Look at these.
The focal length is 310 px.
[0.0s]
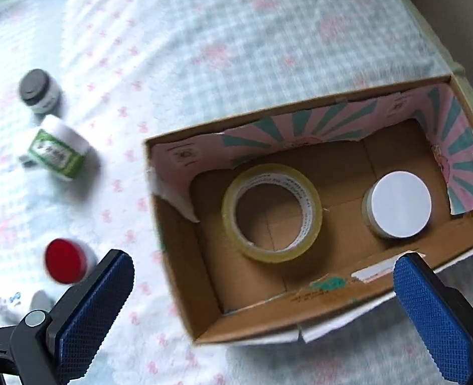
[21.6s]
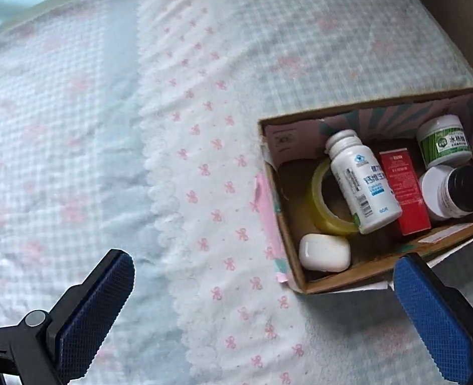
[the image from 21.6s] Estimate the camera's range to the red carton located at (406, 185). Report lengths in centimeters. ~34.4cm
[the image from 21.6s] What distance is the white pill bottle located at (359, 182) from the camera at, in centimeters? ~30.7cm
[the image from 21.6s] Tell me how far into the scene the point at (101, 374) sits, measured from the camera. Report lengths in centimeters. ~34.1cm
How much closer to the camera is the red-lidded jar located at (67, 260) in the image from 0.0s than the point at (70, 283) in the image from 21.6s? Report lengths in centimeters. 6.4cm
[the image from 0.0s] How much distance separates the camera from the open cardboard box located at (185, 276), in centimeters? ~27.2cm
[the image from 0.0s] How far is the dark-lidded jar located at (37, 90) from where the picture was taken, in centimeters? ~35.8cm
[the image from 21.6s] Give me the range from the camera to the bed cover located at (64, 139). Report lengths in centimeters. ~44.4cm
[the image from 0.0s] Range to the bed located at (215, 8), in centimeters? ~42.3cm
